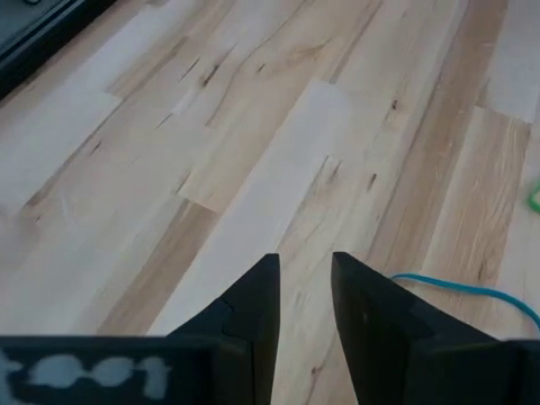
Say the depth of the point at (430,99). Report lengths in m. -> About 0.294 meters from the camera.
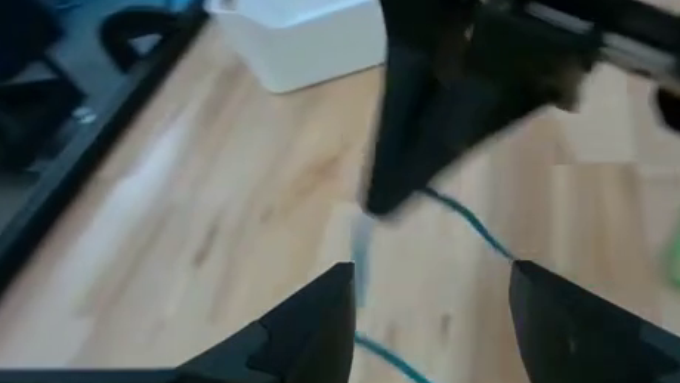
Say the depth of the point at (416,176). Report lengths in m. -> About 0.152 meters from the camera.
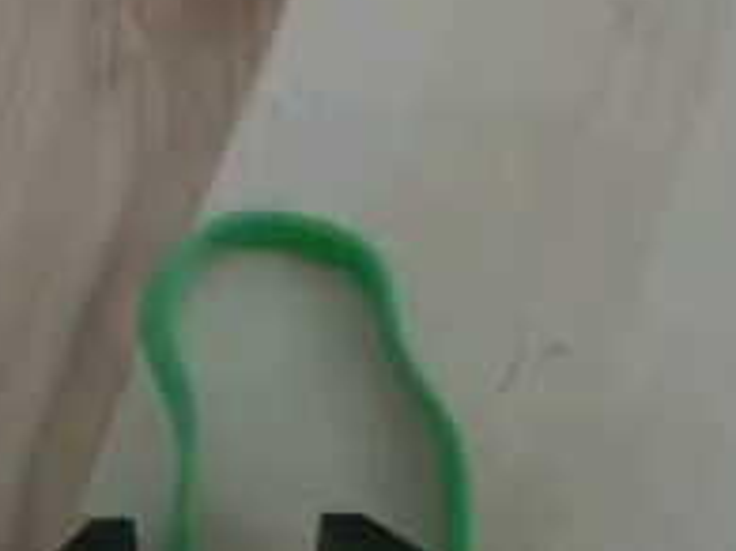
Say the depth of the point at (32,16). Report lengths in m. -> About 0.120 meters from the camera.
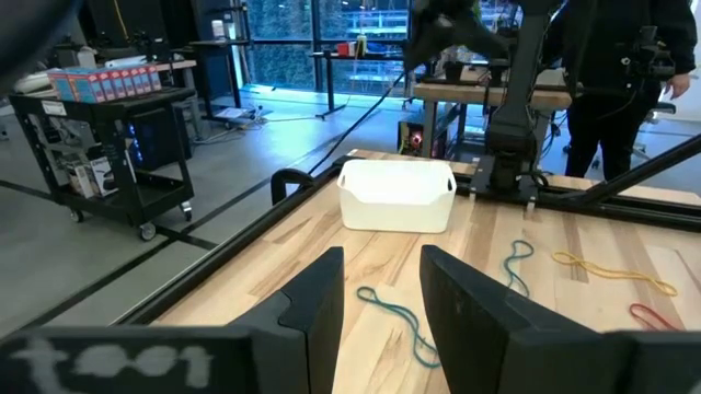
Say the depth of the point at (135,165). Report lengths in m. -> About 3.027 meters from the camera.
